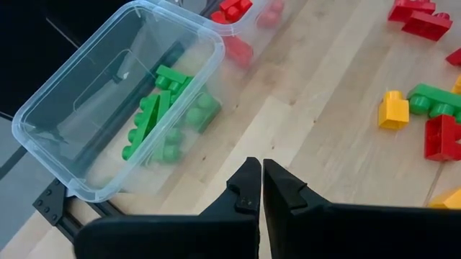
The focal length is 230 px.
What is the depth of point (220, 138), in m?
0.414
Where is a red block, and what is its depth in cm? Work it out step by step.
Location: (442, 148)
Edges: (442, 114), (442, 160)
Span in pixels = 160 − 114 = 46 px
Actual span ≈ 6.7 cm
Depth = focal length × actual span / span in pixels = 230 × 6.7 / 46 = 33.5 cm
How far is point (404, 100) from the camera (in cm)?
35.8
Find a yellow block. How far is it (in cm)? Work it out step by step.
Location: (394, 106)
Edges: (393, 91), (393, 129)
Span in pixels = 129 − 91 = 38 px
Actual span ≈ 6.0 cm
Depth = focal length × actual span / span in pixels = 230 × 6.0 / 38 = 36.3 cm
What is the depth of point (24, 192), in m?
1.448
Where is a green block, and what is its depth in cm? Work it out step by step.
Location: (431, 100)
Edges: (432, 116), (438, 88)
Span in pixels = √((438 − 432)² + (116 − 88)²) = 29 px
Actual span ≈ 4.4 cm
Depth = focal length × actual span / span in pixels = 230 × 4.4 / 29 = 34.9 cm
